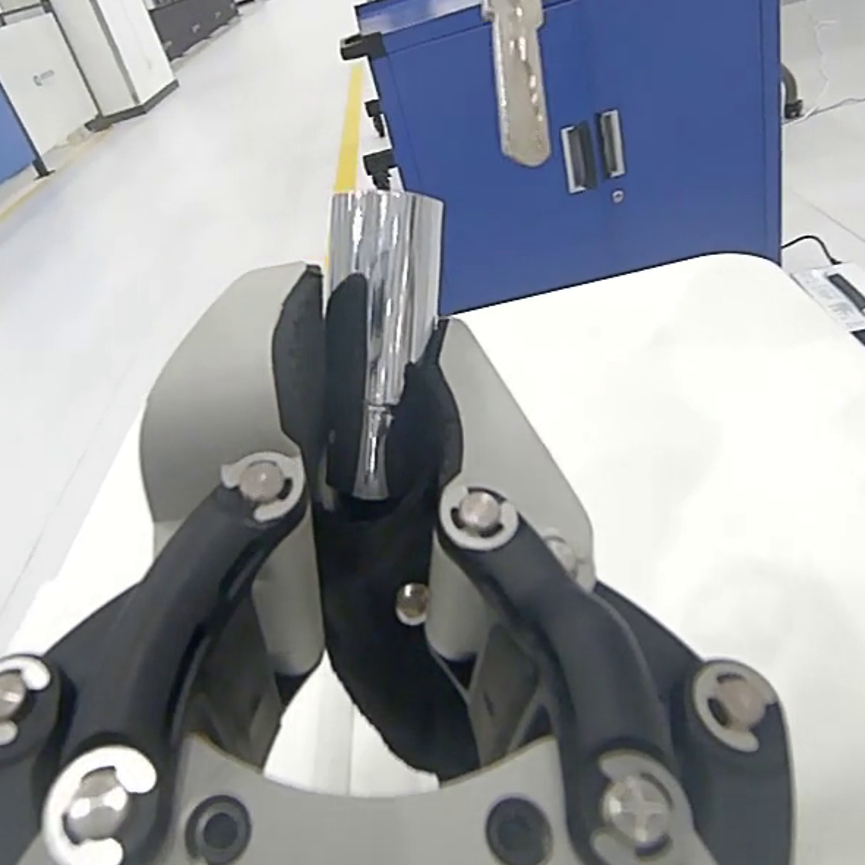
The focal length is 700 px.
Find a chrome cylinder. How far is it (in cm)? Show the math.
Pixel: (382, 237)
Edges: (375, 498), (387, 190)
Size in the image = √((387 - 375)² + (498 - 190)²) = 308 px
Real size ≈ 5.0 cm
Distance = focal length · real size / size in the image = 700 · 5.0 / 308 = 11.4 cm
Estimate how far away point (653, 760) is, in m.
0.065
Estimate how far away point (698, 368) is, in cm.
51.2
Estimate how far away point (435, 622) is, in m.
0.092
